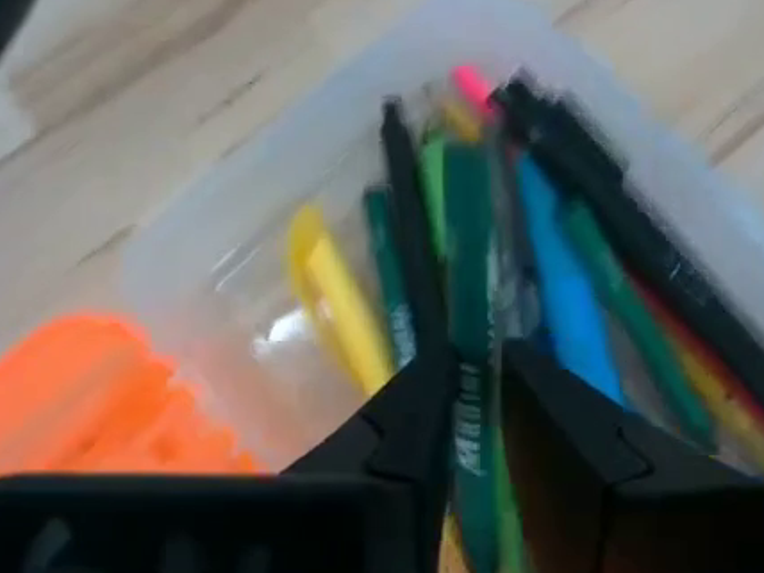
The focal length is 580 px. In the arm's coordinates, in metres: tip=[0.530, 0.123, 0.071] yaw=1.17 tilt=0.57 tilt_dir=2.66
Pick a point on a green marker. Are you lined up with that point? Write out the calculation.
Green marker: pixel (620, 297)
Spot straight below the gripper: (448, 379)
Gap right in the picture ≈ 0.044 m
Gap up in the picture ≈ 0.022 m
Picture right, in the arm's axes = (cos(yaw), sin(yaw)) = (cos(1.17), sin(1.17)) = (0.390, 0.921)
Picture up, in the arm's axes = (-sin(yaw), cos(yaw)) = (-0.921, 0.390)
Move = gap right × picture right + gap up × picture up = 0.044 × (0.390, 0.921) + 0.022 × (-0.921, 0.390) = (-0.003, 0.049) m
Target = tip + move = (0.530, 0.123) + (-0.003, 0.049) = (0.527, 0.172) m
Distance to move = √((-0.003)² + 0.049²) = 0.049 m
Lined up (within 0.02 m)? 0.049 ≥ 0.02, so no
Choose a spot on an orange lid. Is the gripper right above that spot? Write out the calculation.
Orange lid: pixel (75, 407)
Spot straight below the gripper: (448, 379)
Gap right in the picture ≈ -0.105 m
Gap up in the picture ≈ -0.009 m
Picture right, in the arm's axes = (cos(yaw), sin(yaw)) = (cos(1.17), sin(1.17)) = (0.390, 0.921)
Picture up, in the arm's axes = (-sin(yaw), cos(yaw)) = (-0.921, 0.390)
Move = gap right × picture right + gap up × picture up = -0.105 × (0.390, 0.921) + (-0.009) × (-0.921, 0.390) = (-0.033, -0.100) m
Target = tip + move = (0.530, 0.123) + (-0.033, -0.100) = (0.497, 0.023) m
Distance to move = √((-0.033)² + (-0.100)²) = 0.105 m
Lined up (within 0.02 m)? 0.105 ≥ 0.02, so no
